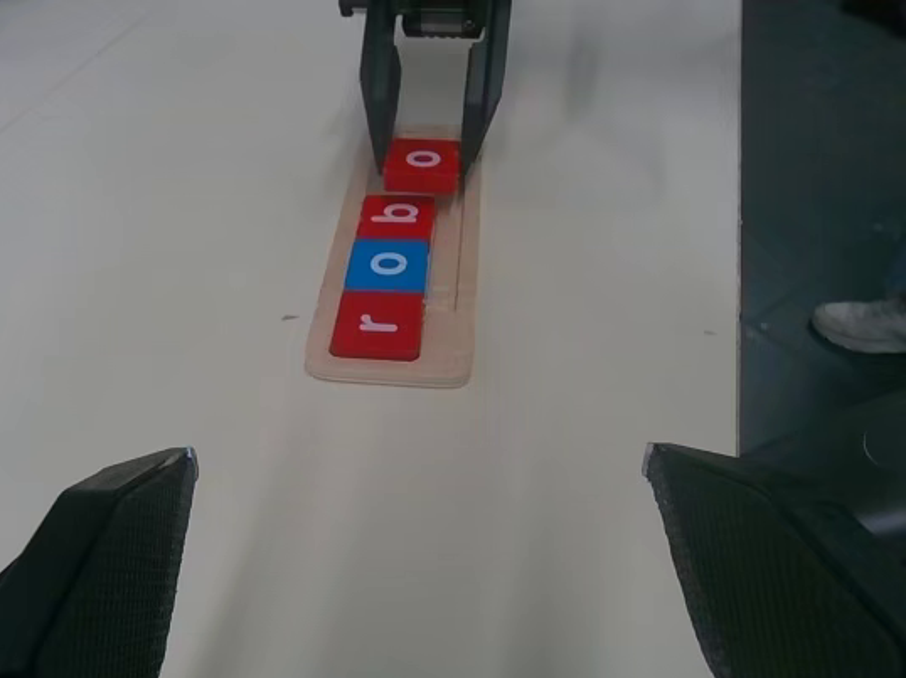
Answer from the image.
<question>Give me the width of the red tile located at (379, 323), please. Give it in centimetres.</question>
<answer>3.2 centimetres</answer>
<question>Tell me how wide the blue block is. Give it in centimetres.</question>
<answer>3.2 centimetres</answer>
